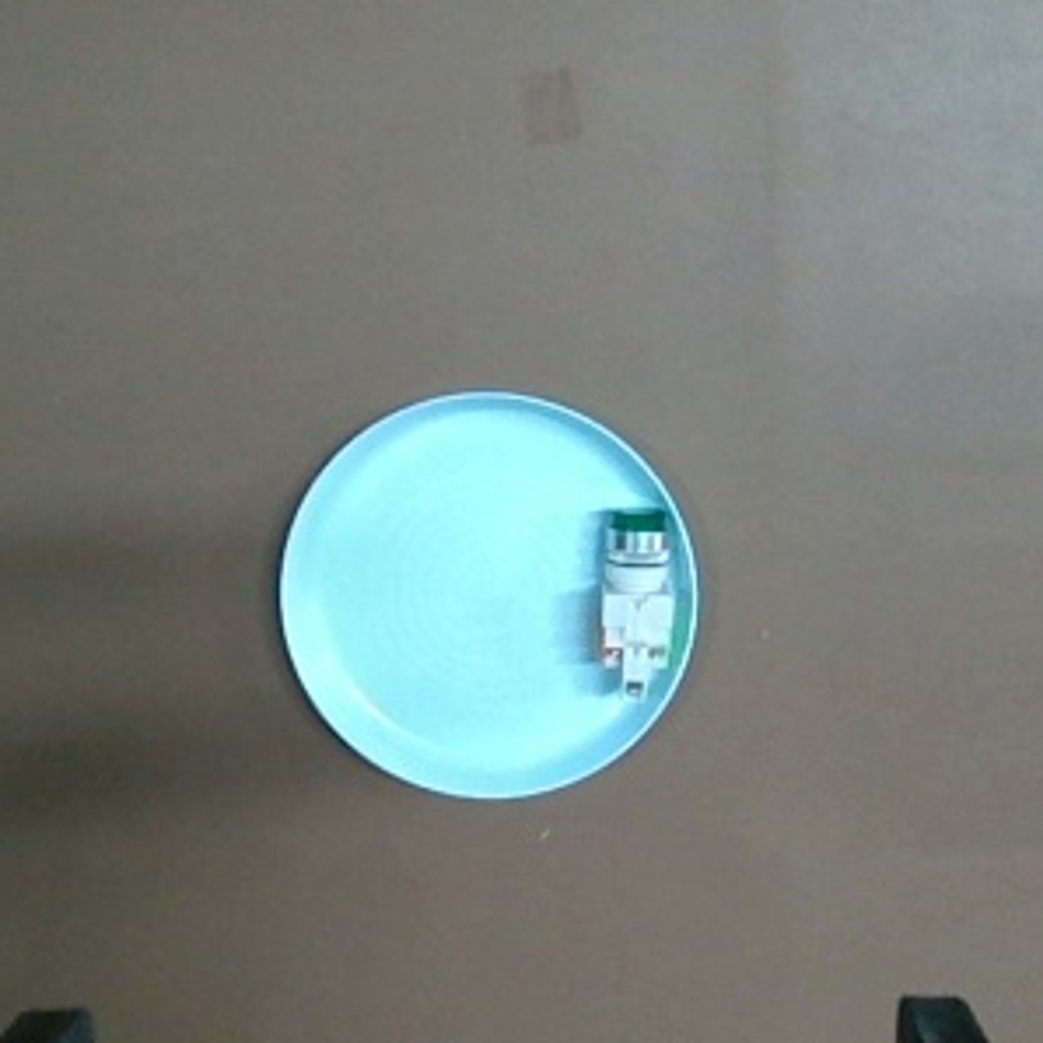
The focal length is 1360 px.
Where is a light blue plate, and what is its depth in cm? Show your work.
Pixel: (442, 561)
Endpoints: (281, 595), (698, 595)
Size in pixels = 698 - 281 = 417 px
Actual size: about 18.6 cm
Depth = focal length * actual size / size in pixels = 1360 * 18.6 / 417 = 60.7 cm
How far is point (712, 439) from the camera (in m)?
0.606
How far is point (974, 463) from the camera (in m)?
0.609
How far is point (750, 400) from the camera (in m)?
0.604
